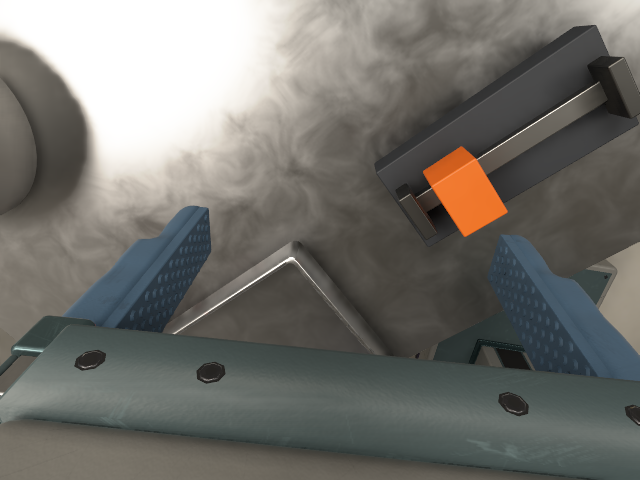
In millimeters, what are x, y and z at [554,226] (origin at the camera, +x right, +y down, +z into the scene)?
(322, -19, 571)

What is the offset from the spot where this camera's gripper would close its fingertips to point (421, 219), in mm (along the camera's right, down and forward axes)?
(102, -24, 303)

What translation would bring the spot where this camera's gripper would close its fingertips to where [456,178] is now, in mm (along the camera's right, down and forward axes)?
(124, -62, 251)

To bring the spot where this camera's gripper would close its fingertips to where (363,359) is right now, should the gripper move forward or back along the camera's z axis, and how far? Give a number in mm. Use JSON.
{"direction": "back", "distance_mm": 88}

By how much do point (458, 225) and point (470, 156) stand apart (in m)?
0.07

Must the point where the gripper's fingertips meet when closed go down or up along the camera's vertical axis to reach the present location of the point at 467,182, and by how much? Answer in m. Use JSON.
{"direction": "up", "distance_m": 0.059}

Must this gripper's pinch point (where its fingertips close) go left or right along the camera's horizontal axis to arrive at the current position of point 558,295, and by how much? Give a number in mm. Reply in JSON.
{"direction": "right", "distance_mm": 57}

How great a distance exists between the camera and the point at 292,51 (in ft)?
1.64

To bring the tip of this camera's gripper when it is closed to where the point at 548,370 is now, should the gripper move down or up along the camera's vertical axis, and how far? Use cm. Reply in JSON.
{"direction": "down", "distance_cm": 3.5}

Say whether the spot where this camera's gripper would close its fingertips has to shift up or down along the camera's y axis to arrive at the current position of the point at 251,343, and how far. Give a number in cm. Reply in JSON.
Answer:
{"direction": "down", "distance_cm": 1.8}

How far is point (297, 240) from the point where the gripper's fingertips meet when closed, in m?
0.44

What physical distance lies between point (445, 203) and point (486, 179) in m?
0.04

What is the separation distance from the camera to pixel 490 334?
1.28m

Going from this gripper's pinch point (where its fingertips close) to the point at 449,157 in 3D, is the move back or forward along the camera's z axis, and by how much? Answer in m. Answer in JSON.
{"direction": "forward", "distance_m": 0.287}

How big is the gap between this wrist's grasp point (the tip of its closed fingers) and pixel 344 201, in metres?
0.41

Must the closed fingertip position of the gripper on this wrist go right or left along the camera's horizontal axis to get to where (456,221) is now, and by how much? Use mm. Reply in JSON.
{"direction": "right", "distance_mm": 130}

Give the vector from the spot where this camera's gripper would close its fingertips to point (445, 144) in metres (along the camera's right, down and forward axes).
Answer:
(0.130, -0.109, 0.306)

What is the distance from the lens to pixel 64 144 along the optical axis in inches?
22.25

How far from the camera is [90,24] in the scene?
500 mm

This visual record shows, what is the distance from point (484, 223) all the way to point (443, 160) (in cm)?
8.2
